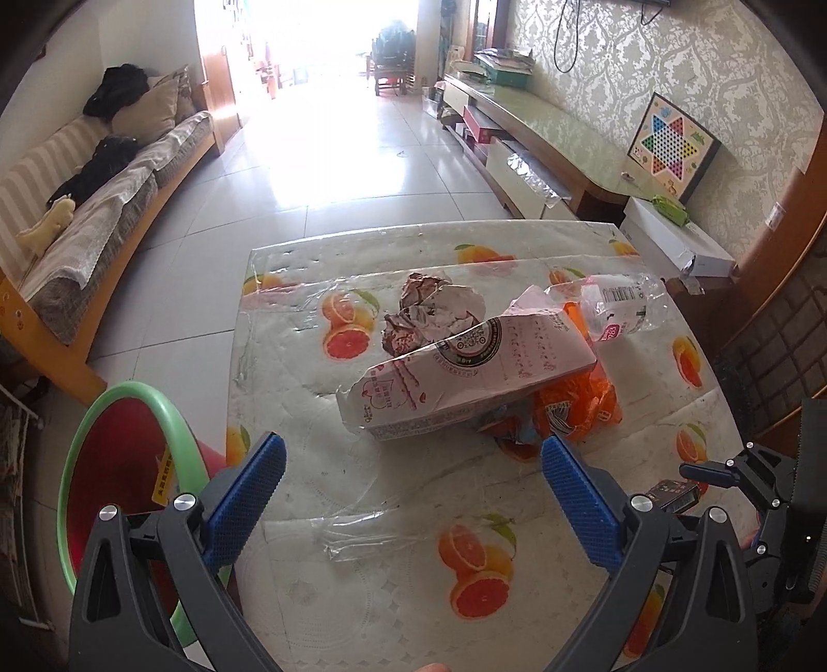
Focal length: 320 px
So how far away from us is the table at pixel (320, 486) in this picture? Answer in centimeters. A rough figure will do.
21 centimeters
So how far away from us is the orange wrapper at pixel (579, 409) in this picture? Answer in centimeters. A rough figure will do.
19 centimeters
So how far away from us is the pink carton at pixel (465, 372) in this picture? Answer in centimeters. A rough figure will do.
18 centimeters
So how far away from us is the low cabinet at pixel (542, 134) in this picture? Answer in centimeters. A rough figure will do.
77 centimeters
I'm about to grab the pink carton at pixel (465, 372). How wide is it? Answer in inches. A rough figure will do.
2 inches
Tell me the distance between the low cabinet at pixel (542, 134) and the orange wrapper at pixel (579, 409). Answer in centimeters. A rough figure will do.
96 centimeters
